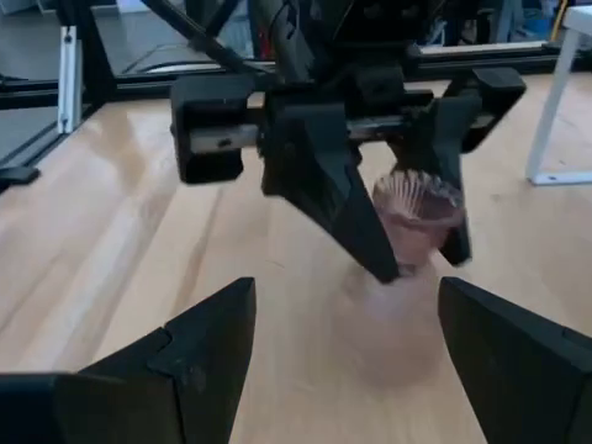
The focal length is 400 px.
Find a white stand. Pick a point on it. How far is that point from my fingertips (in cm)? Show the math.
Where the fingertips would meet: pixel (345, 292), depth ≈ 10.9 cm
White stand: pixel (70, 75), depth ≈ 53.2 cm
Forward = object depth − fingertip depth = 53.2 − 10.9 = 42.3 cm
Right of the fingertips ≈ -32.8 cm
Down from the fingertips ≈ -21.9 cm
Distance = √(forward² + right² + down²) = √(42.3² + (-32.8)² + (-21.9)²) = 57.8 cm
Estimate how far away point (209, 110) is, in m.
0.156
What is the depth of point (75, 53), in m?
0.536
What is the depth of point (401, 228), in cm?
16.7
